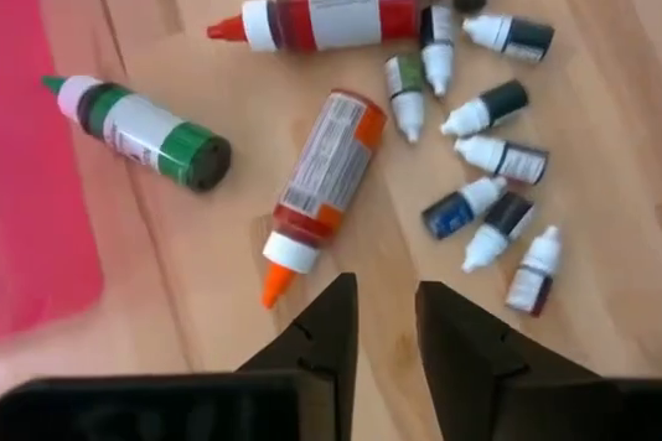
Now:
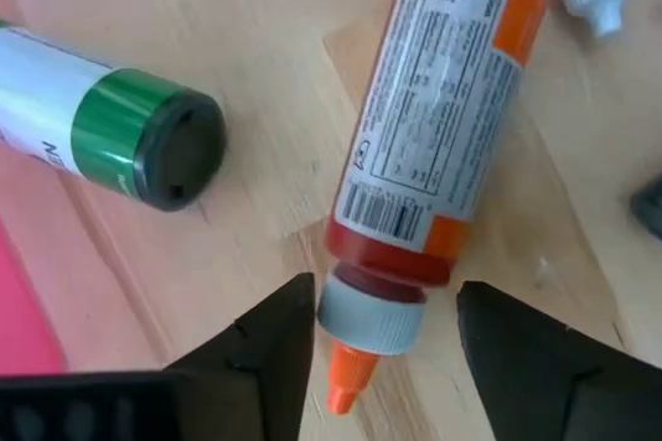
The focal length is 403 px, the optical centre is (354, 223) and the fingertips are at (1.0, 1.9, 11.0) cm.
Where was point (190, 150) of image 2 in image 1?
[213, 164]
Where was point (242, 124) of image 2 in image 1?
[241, 157]
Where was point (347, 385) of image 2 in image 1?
[274, 290]
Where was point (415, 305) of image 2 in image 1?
[314, 249]
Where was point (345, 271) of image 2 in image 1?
[280, 227]
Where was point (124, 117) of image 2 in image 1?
[187, 144]
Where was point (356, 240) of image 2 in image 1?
[287, 211]
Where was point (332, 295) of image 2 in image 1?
[273, 238]
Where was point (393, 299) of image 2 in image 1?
[301, 242]
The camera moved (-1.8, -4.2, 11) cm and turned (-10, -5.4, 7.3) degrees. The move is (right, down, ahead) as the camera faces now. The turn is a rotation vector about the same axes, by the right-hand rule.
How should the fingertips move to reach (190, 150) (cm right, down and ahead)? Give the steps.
Same point in image 1: (213, 164)
Lens distortion: small
Corrected for the turn = (213, 164) rotated by (10, 5.4, -7.3) degrees = (239, 109)
Parallax in x = 239 - 190 = 49 px
Pixels from centre = 239 - 354 = -115 px
Depth = (focal length × move right - pixels from centre × move ahead) / parallax = (403 × (-1.8) - (-115) × 11) / 49 = (-725.4 - (-1265)) / 49 = 539.6 / 49 = 11.0 cm
Right of the camera = (x - centre x) × depth / focal length = (190 - 354) × 11.0 / 403 = -4.5 cm
Down from the camera = (y - centre y) × depth / focal length = (150 - 223) × 11.0 / 403 = -2.0 cm
From the fingertips = (right, down, depth) - fingertips = (-4.5, -2.0, 11.0) - (1.0, 1.9, 11.0) = (-5.5, -3.9, 0.0) cm
Between the fingers? no
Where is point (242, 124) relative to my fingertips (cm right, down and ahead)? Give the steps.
Same point in image 1: (241, 157)
Lens distortion: small
Corrected for the turn = (241, 157) rotated by (10, 5.4, -7.3) degrees = (265, 98)
Parallax in y = 98 - 124 = -26 px
Pixels from centre = 98 - 223 = -125 px
Depth = (focal length × move down - pixels from centre × move ahead) / parallax = (403 × (-4.2) - (-125) × 11) / (-26) = (-1692.6 - (-1375)) / (-26) = -317.6 / (-26) = 12.2 cm
Right of the camera = (x - centre x) × depth / focal length = (242 - 354) × 12.2 / 403 = -3.4 cm
Down from the camera = (y - centre y) × depth / focal length = (124 - 223) × 12.2 / 403 = -3.0 cm
From the fingertips = (right, down, depth) - fingertips = (-3.4, -3.0, 12.2) - (1.0, 1.9, 11.0) = (-4.4, -4.9, 1.2) cm
Between the fingers? no
